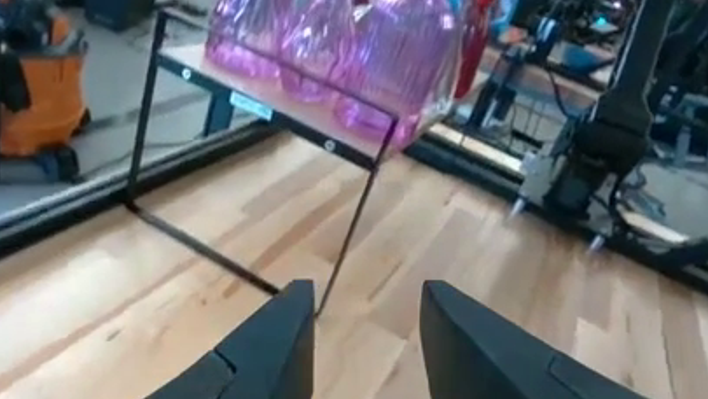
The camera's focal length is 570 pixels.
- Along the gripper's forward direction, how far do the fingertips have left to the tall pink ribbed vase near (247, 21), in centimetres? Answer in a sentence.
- In the pointing direction, the distance still to close between the jaws and the tall pink ribbed vase near (247, 21) is 36.5 centimetres.
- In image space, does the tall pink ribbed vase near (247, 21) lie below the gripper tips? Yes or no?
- No.
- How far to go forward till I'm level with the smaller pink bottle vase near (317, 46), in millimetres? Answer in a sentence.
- Measured along the approach axis, the fingertips are short of the smaller pink bottle vase near (317, 46) by 338 millimetres.
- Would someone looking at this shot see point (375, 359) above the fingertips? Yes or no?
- No.
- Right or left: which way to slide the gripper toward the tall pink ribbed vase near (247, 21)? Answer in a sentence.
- To reach the tall pink ribbed vase near (247, 21), the hand has to go left.
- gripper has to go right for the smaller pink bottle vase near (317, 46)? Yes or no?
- No
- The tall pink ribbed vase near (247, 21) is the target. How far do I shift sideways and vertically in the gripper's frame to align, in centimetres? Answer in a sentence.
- To line the gripper up with the tall pink ribbed vase near (247, 21) in its own frame, it should move 7.1 centimetres left and 4.1 centimetres up.
